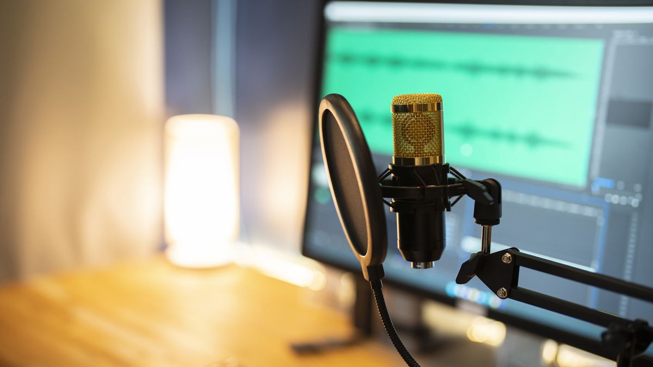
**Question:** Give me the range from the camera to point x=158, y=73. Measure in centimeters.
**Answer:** approximately 181.6 cm

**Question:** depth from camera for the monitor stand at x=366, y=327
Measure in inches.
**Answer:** approximately 56.3 in

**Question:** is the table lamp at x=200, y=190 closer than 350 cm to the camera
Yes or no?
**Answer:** yes

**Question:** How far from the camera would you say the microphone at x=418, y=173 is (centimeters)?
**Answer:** approximately 88.0 cm

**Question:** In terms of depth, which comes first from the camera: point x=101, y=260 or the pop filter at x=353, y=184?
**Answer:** the pop filter at x=353, y=184

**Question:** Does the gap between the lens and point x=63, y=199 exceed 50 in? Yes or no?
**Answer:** yes

